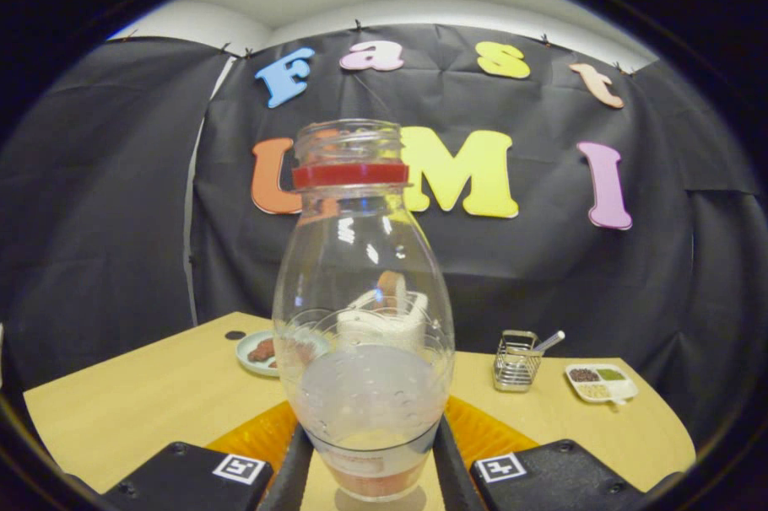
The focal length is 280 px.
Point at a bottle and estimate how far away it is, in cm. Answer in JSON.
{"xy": [360, 297], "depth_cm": 7.6}
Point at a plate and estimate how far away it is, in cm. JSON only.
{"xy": [589, 389], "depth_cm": 34.5}
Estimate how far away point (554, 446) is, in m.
0.066
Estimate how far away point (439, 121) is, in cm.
62.7
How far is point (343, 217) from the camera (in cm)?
7.6
